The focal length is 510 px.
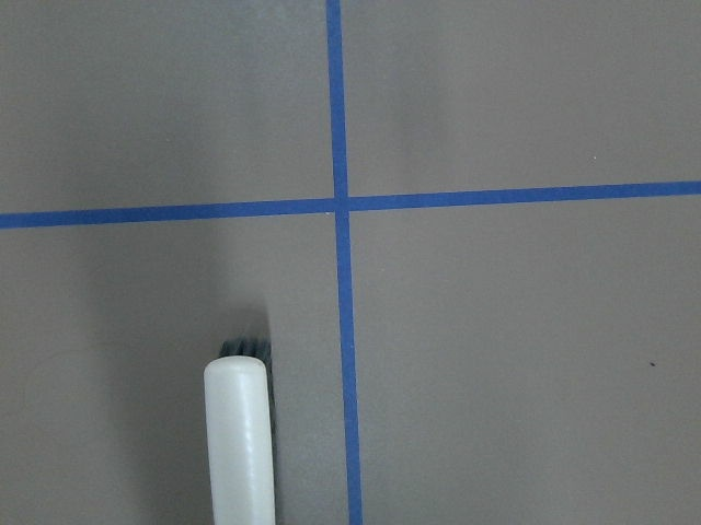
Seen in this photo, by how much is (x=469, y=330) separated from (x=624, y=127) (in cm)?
18.5

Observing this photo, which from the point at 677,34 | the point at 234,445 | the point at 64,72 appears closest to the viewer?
the point at 234,445

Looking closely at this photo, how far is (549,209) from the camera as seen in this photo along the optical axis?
367 millimetres

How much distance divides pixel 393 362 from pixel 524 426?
0.111 metres

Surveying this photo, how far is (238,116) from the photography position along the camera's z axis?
0.346 m

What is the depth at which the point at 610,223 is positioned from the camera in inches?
14.60

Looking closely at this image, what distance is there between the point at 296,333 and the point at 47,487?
208 millimetres

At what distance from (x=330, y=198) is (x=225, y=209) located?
7.3 centimetres

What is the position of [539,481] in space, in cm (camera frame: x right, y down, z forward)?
(14.2, 16.8, 38.4)

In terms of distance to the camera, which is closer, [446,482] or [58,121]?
[58,121]

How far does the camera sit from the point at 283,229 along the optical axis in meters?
0.355

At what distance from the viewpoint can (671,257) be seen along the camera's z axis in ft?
1.235

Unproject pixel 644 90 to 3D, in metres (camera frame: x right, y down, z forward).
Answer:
(0.211, -0.123, 0.364)

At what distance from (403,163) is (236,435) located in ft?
0.692

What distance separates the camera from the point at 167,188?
0.347 meters

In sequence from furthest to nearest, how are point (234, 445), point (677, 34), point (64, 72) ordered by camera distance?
point (677, 34)
point (64, 72)
point (234, 445)

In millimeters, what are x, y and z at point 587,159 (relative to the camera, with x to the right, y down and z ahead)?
(170, -74, 365)

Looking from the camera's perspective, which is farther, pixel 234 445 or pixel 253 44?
pixel 253 44

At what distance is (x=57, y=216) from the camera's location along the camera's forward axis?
343 millimetres

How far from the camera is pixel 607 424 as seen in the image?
0.384 meters

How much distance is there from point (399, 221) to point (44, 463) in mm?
304

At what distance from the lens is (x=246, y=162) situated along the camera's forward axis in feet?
1.145
